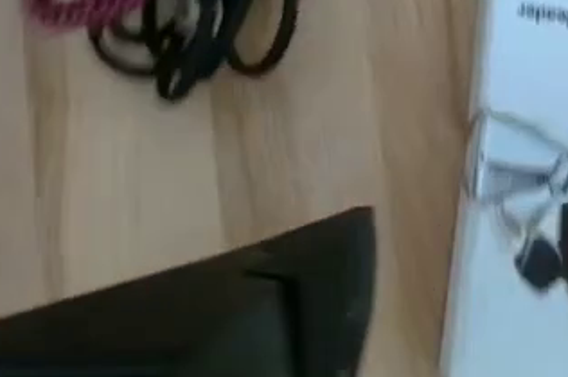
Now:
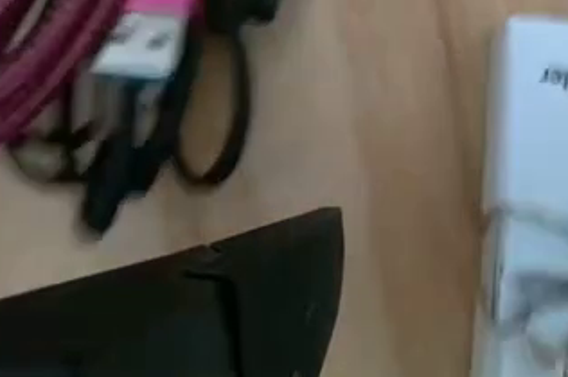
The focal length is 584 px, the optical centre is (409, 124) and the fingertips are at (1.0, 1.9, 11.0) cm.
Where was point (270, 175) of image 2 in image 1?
[299, 82]
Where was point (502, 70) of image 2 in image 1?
[487, 7]
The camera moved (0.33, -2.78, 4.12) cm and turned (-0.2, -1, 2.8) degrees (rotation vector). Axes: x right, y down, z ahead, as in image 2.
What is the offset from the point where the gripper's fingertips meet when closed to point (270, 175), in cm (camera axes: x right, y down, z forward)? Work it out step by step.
Same point in image 1: (299, 82)
Lens distortion: small
Without the rotation = (299, 82) rotated by (0.2, 1, -2.8) degrees = (308, 85)
Disparity in y = 85 - 175 = -90 px
Pixels from centre = 85 - 124 = -39 px
Depth = (focal length * move down - pixels from centre * move ahead) / disparity = (584 * (-2.78) - (-39) * 4.12) / (-90) = (-1623.52 - (-160.68)) / (-90) = -1462.84 / (-90) = 16.3 cm
Right of the camera = (x - centre x) * depth / focal length = (270 - 409) * 16.3 / 584 = -3.9 cm
Down from the camera = (y - centre y) * depth / focal length = (175 - 124) * 16.3 / 584 = 1.4 cm
Offset = (right, down, depth) - fingertips = (-3.9, 1.4, 16.3) - (1.0, 1.9, 11.0) = (-4.9, -0.5, 5.3) cm
Between the fingers? no
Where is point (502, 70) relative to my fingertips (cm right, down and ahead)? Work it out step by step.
Same point in image 1: (487, 7)
Lens distortion: small
Without the rotation = (487, 7) rotated by (0.2, 1, -2.8) degrees = (492, 1)
Disparity in y = 1 - 70 = -69 px
Pixels from centre = 1 - 124 = -123 px
Depth = (focal length * move down - pixels from centre * move ahead) / disparity = (584 * (-2.78) - (-123) * 4.12) / (-69) = (-1623.52 - (-506.76)) / (-69) = -1116.76 / (-69) = 16.2 cm
Right of the camera = (x - centre x) * depth / focal length = (502 - 409) * 16.2 / 584 = 2.6 cm
Down from the camera = (y - centre y) * depth / focal length = (70 - 124) * 16.2 / 584 = -1.5 cm
Offset = (right, down, depth) - fingertips = (2.6, -1.5, 16.2) - (1.0, 1.9, 11.0) = (1.6, -3.4, 5.2) cm
Between the fingers? no
